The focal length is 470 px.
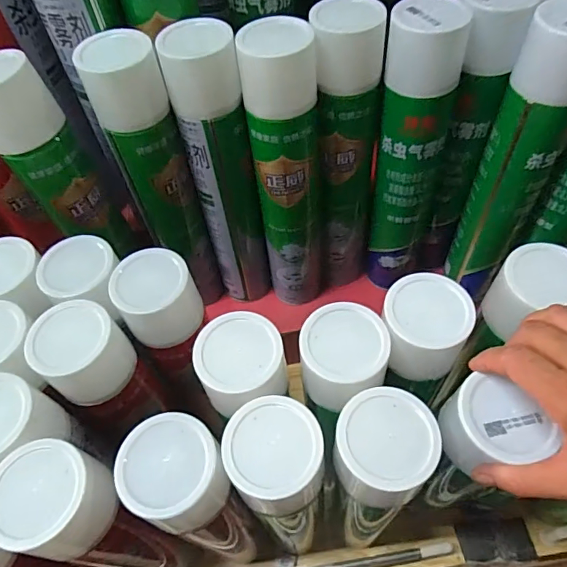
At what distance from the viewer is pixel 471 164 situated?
19.46 inches

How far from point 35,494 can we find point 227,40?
0.354m

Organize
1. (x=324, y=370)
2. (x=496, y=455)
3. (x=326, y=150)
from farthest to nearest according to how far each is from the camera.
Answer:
1. (x=326, y=150)
2. (x=324, y=370)
3. (x=496, y=455)

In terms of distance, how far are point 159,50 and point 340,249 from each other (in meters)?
0.319

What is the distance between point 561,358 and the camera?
0.840 feet

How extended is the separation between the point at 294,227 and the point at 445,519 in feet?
1.320

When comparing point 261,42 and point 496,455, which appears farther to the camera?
point 261,42

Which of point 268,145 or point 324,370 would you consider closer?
point 324,370

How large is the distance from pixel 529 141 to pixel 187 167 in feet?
1.050

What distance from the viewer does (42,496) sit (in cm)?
28.0

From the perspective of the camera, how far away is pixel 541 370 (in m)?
0.253

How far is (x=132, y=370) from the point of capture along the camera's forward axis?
38.5 cm

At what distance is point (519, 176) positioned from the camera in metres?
0.442

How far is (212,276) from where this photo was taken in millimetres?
611

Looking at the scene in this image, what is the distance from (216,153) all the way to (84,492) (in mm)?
297

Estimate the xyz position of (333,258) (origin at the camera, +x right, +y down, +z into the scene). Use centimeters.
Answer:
(6.6, -3.3, 61.0)

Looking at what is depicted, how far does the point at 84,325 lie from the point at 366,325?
0.207 meters

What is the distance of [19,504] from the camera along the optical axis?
11.05 inches

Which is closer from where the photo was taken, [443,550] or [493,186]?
[493,186]

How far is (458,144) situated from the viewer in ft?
1.553

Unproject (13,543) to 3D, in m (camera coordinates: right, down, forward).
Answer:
(-0.156, 0.150, 0.269)

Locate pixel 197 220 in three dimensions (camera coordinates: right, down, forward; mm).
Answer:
(-99, -72, 535)

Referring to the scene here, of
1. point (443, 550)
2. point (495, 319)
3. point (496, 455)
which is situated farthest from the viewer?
point (443, 550)
